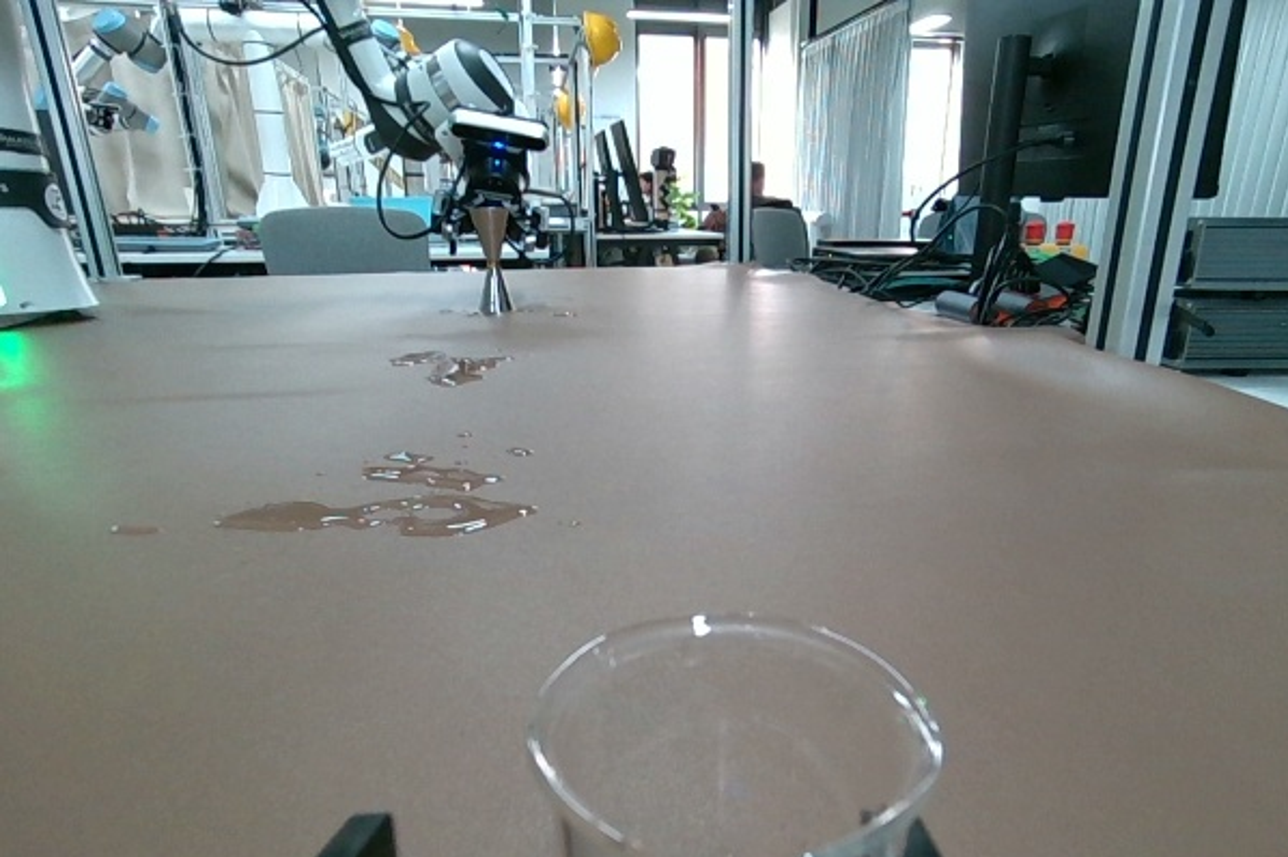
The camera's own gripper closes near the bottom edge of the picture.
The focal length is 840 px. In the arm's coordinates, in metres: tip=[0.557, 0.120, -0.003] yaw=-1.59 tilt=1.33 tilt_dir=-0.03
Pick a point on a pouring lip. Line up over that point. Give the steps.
Pouring lip: pixel (849, 845)
Where the gripper would land: (639, 844)
Error right in the image ≈ 0.041 m
Error up in the image ≈ -0.003 m
Image right, in the arm's axes = (cos(yaw), sin(yaw)) = (cos(-1.59), sin(-1.59)) = (-0.019, -1.000)
Image up, in the arm's axes = (-sin(yaw), cos(yaw)) = (1.000, -0.019)
Move = error right × image right + error up × image up = 0.041 × (-0.019, -1.000) + (-0.003) × (1.000, -0.019) = (-0.004, -0.041) m
Goal = tip + move = (0.557, 0.120) + (-0.004, -0.041) = (0.553, 0.079) m
Distance to move = √((-0.004)² + (-0.041)²) = 0.041 m
Lined up to begin with (within 0.02 m)? 0.041 ≥ 0.02, so no
